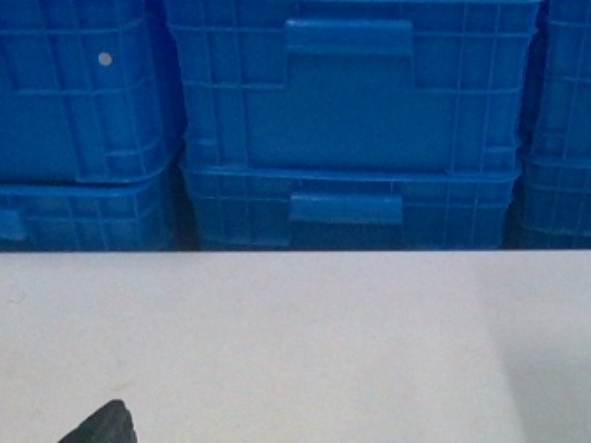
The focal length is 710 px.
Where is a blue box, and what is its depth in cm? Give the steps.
Pixel: (386, 78)
Edge pixels: (178, 51), (526, 51)
Size in the image = 526 - 178 = 348 px
Actual size ≈ 28.8 cm
Distance = focal length * actual size / size in the image = 710 * 28.8 / 348 = 58.8 cm
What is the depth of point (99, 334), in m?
0.520
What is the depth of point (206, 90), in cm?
60.6
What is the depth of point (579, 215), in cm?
69.5
